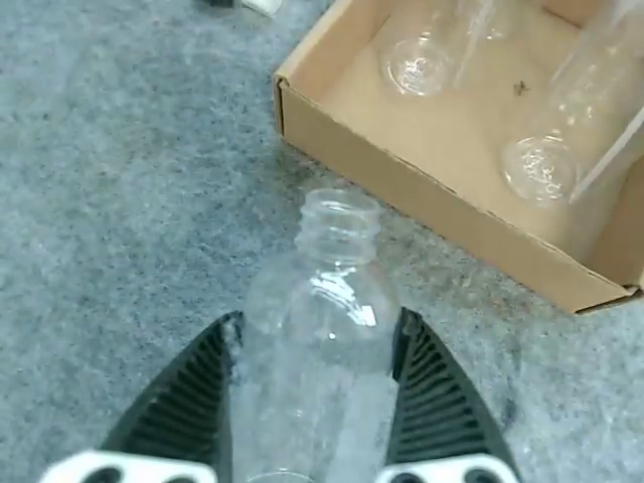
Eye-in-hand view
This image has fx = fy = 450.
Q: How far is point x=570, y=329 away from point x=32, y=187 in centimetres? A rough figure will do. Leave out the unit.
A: 23
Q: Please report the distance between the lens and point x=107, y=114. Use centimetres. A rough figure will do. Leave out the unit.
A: 21
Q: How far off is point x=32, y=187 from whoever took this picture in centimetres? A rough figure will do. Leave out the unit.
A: 19
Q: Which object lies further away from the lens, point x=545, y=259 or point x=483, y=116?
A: point x=483, y=116
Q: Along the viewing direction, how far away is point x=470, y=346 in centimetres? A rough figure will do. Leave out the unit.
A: 18
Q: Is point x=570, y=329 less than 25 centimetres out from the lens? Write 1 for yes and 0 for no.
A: 1
